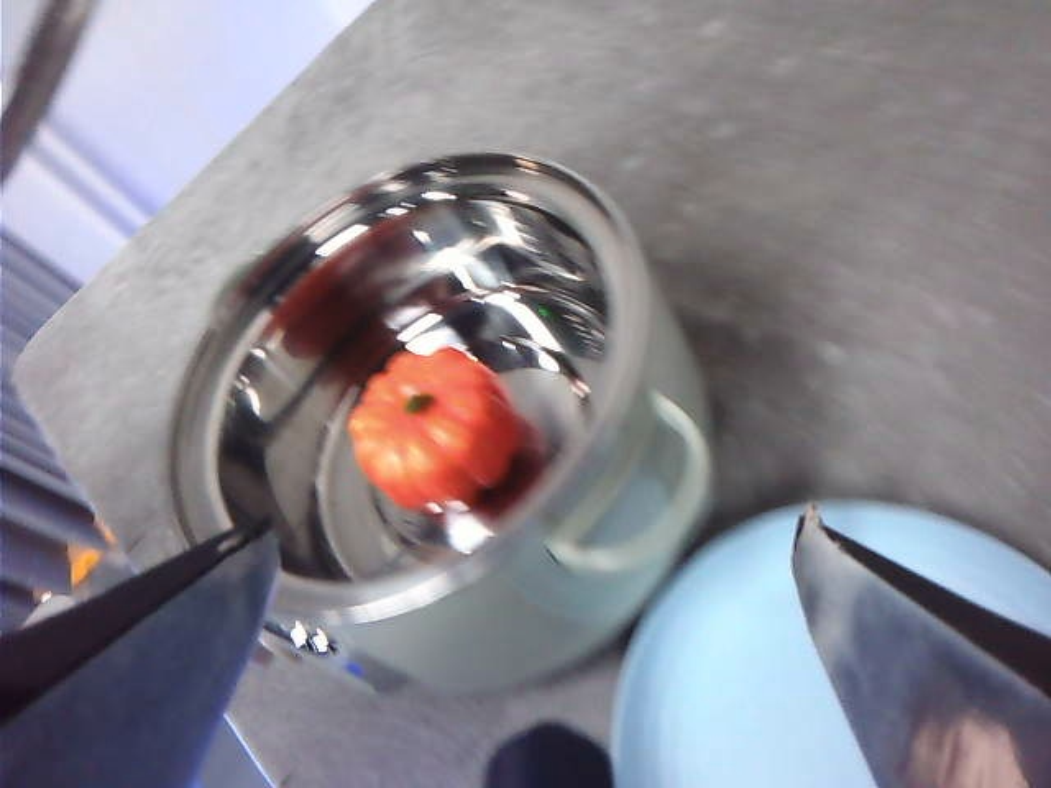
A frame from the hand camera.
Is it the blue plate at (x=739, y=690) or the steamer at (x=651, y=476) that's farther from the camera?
The blue plate

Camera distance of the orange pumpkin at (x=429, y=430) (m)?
Approximately 0.338 m

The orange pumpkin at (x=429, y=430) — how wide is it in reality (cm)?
Approximately 7.5 cm

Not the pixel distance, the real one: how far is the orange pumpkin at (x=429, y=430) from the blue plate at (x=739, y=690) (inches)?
Approximately 7.1 in

